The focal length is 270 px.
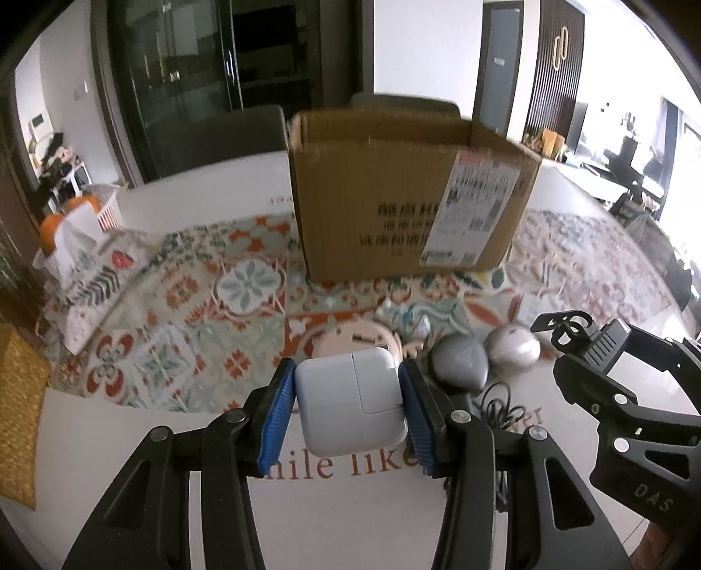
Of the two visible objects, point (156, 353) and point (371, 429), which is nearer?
point (371, 429)

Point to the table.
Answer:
(132, 439)

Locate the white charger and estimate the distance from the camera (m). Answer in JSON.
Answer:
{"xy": [351, 401], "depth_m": 0.103}

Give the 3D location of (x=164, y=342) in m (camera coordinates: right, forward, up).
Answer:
(-0.204, 0.247, -0.050)

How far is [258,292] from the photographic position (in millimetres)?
291

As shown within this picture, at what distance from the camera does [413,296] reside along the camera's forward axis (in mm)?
284

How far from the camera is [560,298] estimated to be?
0.911 ft

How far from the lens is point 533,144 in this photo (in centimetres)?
181.6

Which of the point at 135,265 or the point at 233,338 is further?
the point at 135,265

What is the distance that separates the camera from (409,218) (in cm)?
23.4

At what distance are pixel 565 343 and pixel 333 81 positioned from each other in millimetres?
1681

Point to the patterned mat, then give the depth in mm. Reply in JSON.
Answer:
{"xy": [197, 316], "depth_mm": 270}

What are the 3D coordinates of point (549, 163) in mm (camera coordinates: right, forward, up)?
(1862, 1726, 1241)

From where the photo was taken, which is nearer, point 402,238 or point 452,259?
point 402,238

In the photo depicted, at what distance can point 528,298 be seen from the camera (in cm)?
25.7

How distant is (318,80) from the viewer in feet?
3.955

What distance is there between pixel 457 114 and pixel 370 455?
0.927 metres

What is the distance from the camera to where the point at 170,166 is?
58.8 centimetres

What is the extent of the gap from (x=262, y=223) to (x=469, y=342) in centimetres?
31.9

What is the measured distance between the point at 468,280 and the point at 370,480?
0.240 metres

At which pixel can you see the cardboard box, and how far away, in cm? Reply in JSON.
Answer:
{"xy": [408, 197], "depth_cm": 21.6}

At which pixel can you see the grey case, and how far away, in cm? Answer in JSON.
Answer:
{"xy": [460, 366], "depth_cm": 20.1}

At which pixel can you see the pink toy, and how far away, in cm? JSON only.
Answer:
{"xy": [364, 340], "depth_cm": 21.0}
